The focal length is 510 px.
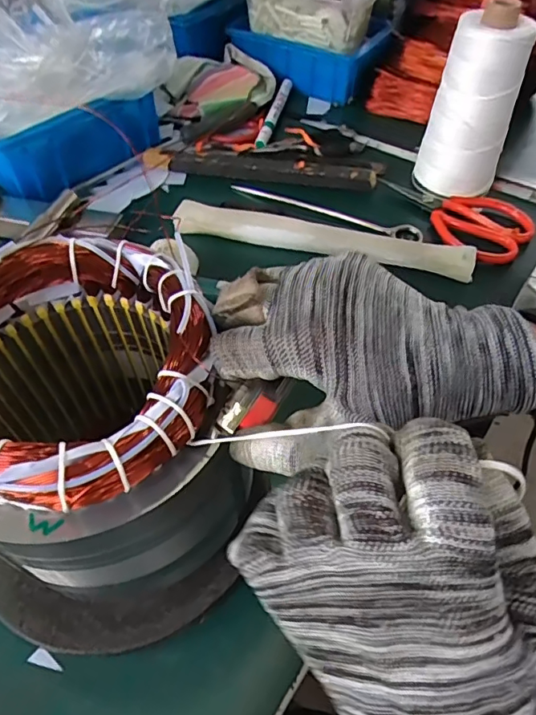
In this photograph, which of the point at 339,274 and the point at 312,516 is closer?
the point at 312,516

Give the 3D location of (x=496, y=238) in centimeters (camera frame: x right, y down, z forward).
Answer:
(22.9, -11.9, 51.4)

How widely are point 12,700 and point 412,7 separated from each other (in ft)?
2.766

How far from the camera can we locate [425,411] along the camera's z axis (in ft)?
0.734

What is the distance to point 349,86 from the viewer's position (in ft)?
2.178

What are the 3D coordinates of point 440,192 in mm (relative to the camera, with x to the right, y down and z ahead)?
(186, -177, 556)

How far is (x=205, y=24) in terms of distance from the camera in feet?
2.213

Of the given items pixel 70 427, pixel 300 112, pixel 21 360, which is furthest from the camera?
pixel 300 112

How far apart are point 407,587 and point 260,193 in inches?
19.67

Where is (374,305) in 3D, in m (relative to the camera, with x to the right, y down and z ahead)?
(0.047, -0.023, 0.225)

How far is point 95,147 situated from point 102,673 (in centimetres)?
51.1

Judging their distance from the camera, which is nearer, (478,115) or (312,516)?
(312,516)

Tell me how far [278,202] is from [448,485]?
45.9 centimetres

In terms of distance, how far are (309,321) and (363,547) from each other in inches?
3.87

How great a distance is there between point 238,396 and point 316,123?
1.784 ft

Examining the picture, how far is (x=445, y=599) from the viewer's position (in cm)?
13.6

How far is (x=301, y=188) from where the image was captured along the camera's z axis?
57.4 cm

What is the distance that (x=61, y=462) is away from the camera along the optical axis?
194 millimetres

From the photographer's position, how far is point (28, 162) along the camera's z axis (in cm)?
52.9

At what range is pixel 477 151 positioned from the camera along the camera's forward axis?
526 millimetres

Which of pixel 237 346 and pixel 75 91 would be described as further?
pixel 75 91

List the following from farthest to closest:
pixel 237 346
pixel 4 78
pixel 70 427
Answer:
pixel 4 78 → pixel 70 427 → pixel 237 346

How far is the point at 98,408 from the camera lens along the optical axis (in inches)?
14.00
